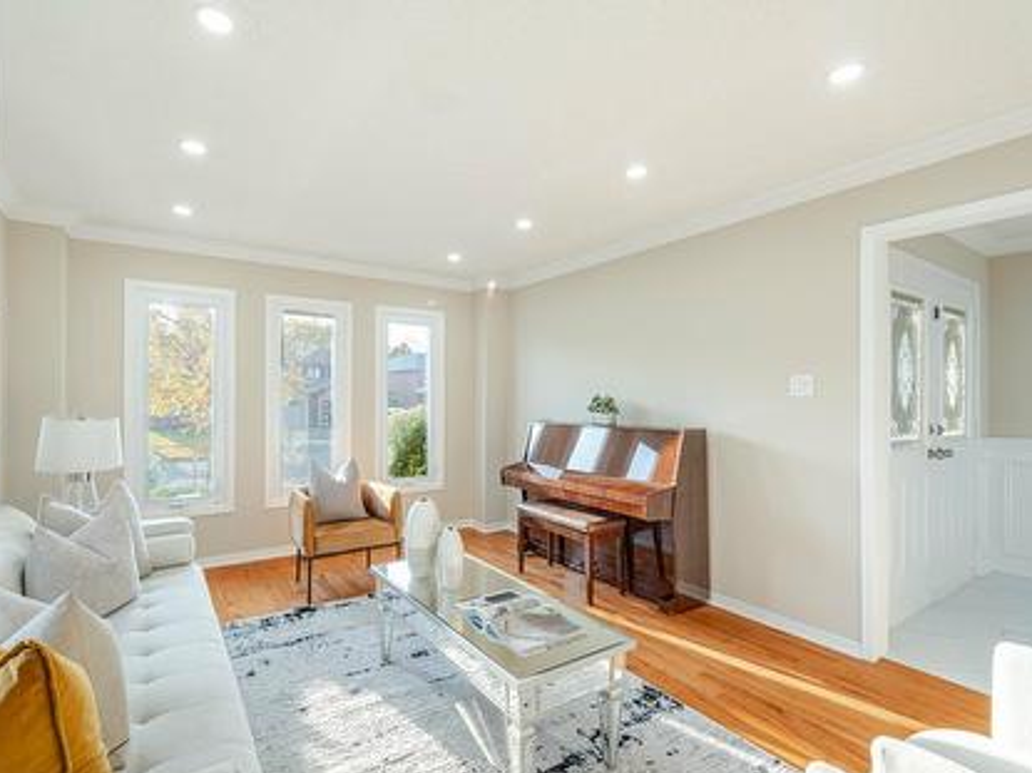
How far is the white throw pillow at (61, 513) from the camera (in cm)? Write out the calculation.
Endpoints: (39, 501), (90, 519)
Real size ≈ 23.4 cm
Apparent size = √((90 - 39)² + (519 - 501)²) = 54 px
Focal length ≈ 530 px
Depth = focal length · real size / apparent size = 530 · 23.4 / 54 = 229.7 cm
